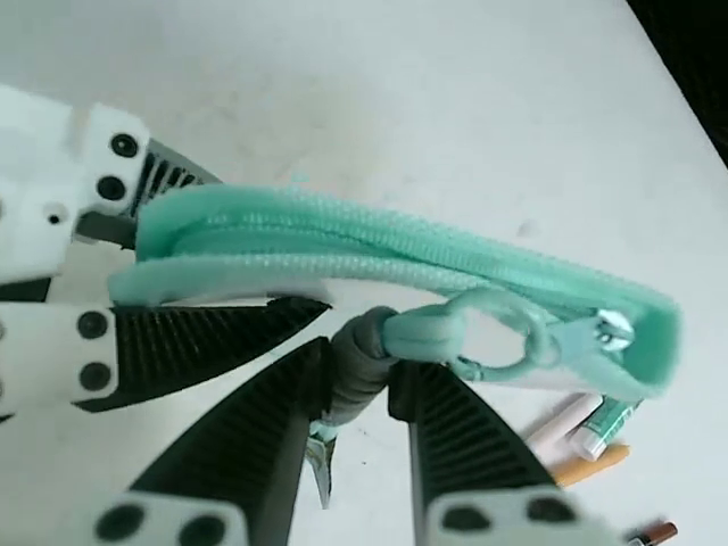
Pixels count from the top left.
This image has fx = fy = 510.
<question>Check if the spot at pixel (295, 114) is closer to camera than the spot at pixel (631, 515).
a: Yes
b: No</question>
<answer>a</answer>
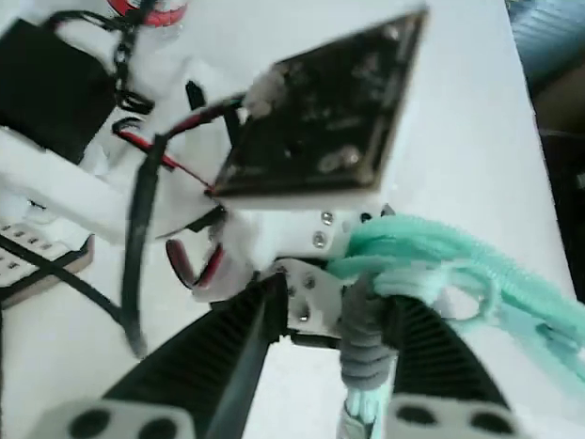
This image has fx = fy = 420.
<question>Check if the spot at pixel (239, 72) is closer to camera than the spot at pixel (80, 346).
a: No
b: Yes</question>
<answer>a</answer>
